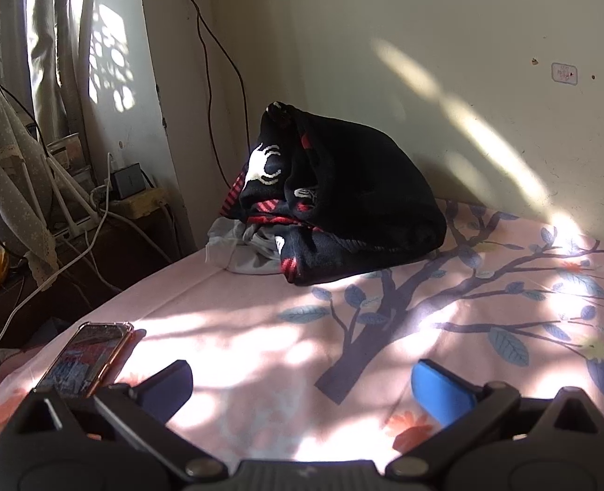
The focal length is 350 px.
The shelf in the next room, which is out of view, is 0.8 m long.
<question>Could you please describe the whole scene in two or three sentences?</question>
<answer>A dark bundle of fabric with red and white details sits on a bed covered by a pink sheet with a printed tree and leaves. A phone lies near the left edge of the bed, with a curtain and some cables beyond it. Patches of sunlight fall across the sheet and the pale wall, and the dark gripper shows along the bottom of the view.</answer>
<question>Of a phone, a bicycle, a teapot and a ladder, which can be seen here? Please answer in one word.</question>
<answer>Phone</answer>
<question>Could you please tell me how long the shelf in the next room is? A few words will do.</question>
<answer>0.8 m long</answer>
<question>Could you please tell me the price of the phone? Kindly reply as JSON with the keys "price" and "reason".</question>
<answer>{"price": null, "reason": "The price can't be told from a photo."}</answer>
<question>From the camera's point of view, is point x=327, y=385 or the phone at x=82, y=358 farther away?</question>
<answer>the phone at x=82, y=358</answer>
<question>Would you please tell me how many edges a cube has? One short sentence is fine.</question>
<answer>A cube has twelve edges.</answer>
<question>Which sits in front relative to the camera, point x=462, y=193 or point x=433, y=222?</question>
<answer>point x=433, y=222</answer>
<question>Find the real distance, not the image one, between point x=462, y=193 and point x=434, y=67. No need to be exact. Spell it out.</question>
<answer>eighteen centimetres</answer>
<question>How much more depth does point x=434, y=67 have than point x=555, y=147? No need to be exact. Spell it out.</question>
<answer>six centimetres</answer>
